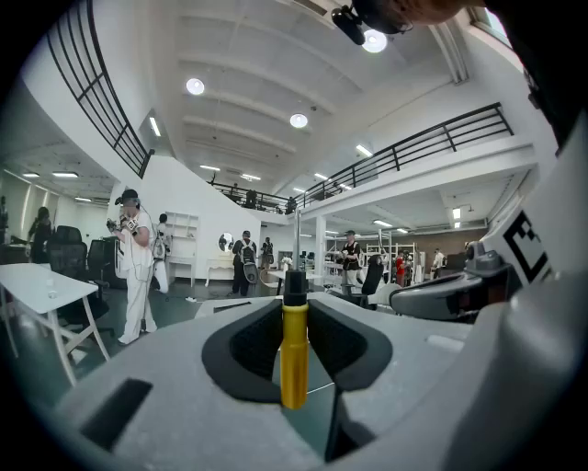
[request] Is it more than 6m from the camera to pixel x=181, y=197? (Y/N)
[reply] N
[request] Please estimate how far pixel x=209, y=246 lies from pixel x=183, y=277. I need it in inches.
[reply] ~49in
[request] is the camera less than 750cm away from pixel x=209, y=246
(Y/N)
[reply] Y
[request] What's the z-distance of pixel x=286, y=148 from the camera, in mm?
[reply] Roughly 6250mm.
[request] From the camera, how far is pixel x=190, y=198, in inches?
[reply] I'd say 134in.
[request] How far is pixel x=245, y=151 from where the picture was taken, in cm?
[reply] Around 632cm.
